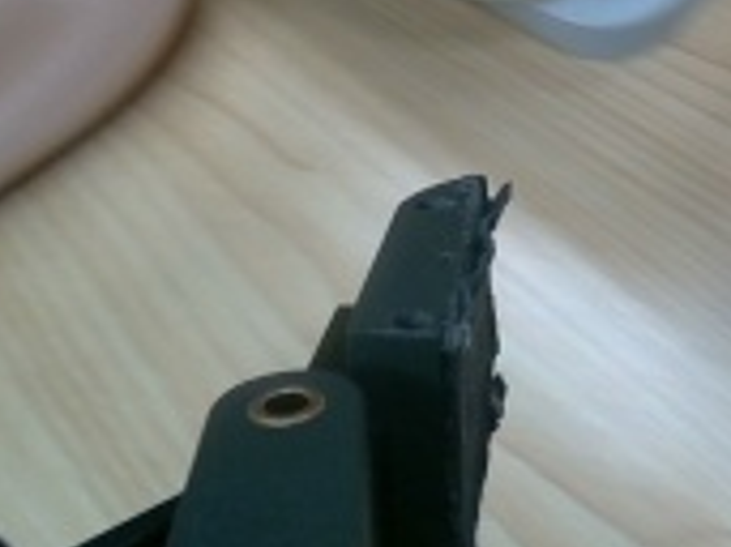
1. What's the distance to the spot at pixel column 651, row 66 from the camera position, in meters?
roughly 0.222 meters
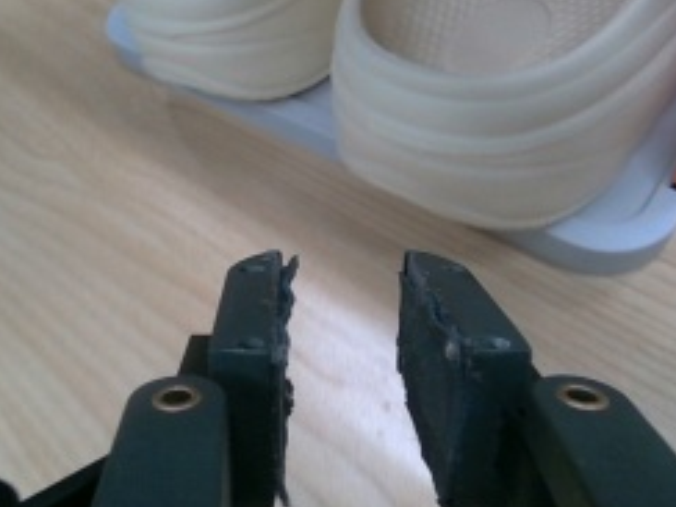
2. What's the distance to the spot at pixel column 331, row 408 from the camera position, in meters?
roughly 0.168 meters
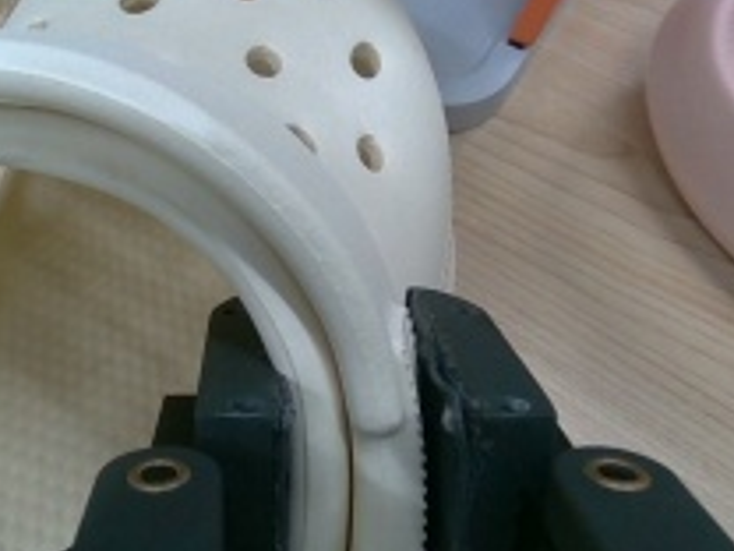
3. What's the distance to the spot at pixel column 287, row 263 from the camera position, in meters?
roughly 0.079 meters
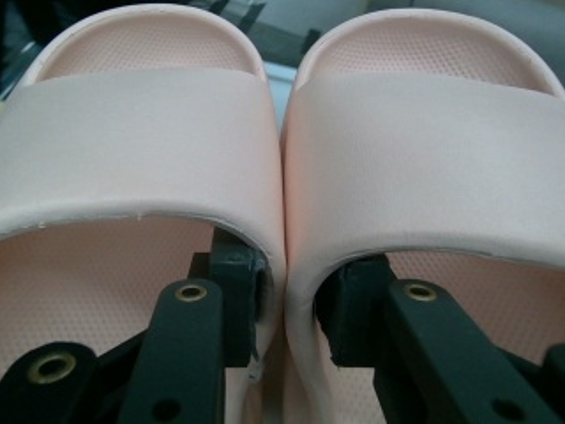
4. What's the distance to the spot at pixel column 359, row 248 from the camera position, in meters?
roughly 0.076 meters
